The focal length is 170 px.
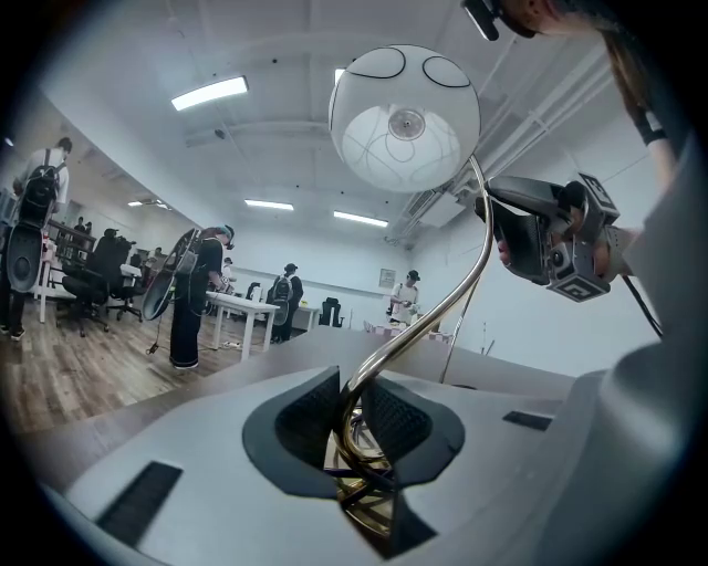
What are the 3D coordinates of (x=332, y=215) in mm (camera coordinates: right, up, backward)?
(-531, 1863, -4342)

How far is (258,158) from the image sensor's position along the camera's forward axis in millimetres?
2646

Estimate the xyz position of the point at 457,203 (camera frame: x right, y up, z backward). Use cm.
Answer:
(177.2, 133.6, -238.1)

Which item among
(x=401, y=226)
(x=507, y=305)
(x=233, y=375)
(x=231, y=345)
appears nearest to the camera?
(x=233, y=375)

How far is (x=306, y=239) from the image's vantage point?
4.658 m

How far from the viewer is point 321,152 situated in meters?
2.497

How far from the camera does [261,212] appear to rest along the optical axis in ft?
14.333

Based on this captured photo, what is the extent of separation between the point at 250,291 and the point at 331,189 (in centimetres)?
349.2

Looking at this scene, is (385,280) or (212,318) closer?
(212,318)

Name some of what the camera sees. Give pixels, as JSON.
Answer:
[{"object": "brass stem", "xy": [425, 321]}, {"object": "globe", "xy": [403, 116]}]

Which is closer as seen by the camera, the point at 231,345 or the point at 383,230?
the point at 231,345

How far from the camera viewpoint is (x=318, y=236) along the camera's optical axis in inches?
184.83

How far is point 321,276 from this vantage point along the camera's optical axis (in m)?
4.608

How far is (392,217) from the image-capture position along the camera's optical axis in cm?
401.7

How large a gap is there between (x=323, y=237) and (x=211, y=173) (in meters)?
3.407

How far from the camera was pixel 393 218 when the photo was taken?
4056 millimetres

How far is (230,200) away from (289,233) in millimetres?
2036

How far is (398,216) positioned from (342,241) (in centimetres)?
187.6
